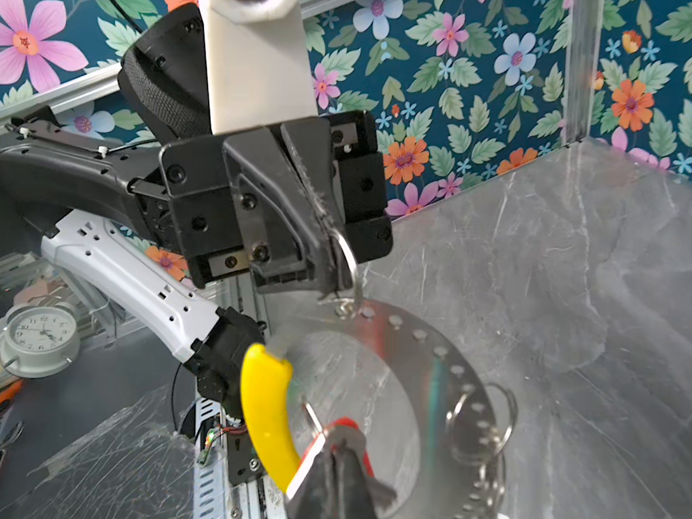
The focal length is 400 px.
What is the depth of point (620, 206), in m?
0.656
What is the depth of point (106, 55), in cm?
59.2
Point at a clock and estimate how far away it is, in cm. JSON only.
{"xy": [42, 333], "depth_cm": 69.9}
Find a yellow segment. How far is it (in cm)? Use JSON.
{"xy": [268, 445], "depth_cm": 12.3}
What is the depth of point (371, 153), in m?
0.199
